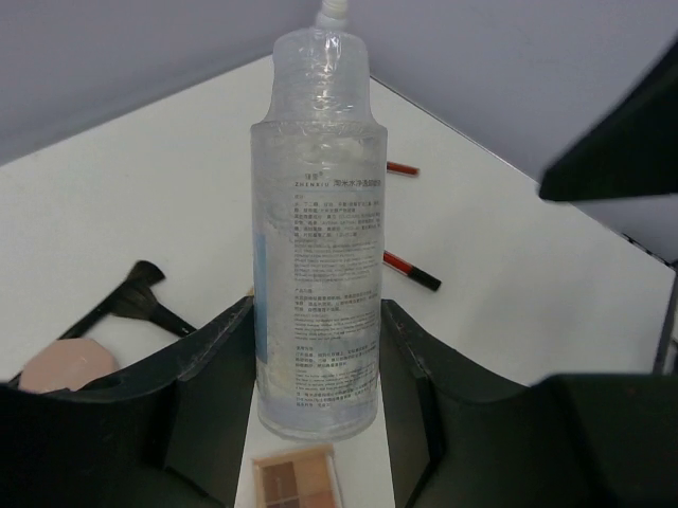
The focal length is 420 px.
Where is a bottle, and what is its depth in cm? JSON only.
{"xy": [319, 143], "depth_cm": 10.4}
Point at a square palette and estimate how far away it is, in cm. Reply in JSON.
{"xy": [298, 478], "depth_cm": 32.9}
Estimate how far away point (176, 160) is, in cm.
50.7
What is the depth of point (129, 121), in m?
0.530
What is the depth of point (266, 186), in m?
0.112
